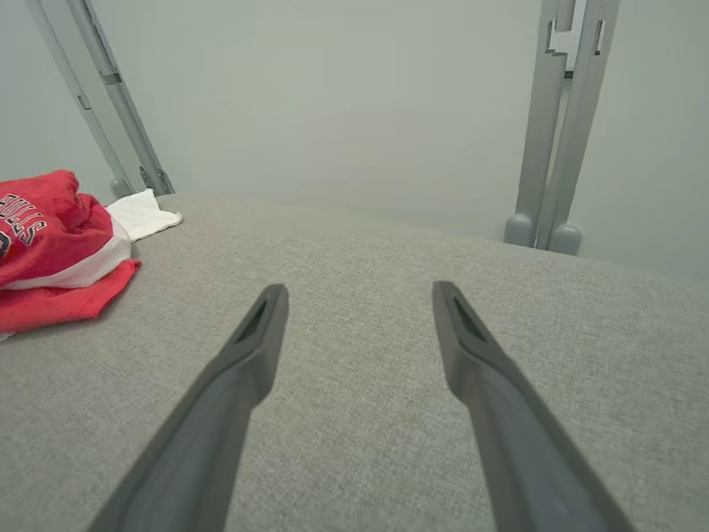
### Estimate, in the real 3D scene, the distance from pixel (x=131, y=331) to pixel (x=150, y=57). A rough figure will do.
0.84 meters

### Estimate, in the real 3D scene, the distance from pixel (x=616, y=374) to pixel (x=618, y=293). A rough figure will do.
0.08 meters

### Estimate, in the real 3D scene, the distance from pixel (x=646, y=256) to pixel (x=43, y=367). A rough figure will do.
0.68 meters

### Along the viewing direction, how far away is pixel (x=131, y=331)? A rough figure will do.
0.27 meters

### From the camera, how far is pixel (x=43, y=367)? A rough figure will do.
0.25 meters

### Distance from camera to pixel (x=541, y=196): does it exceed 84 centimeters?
nope

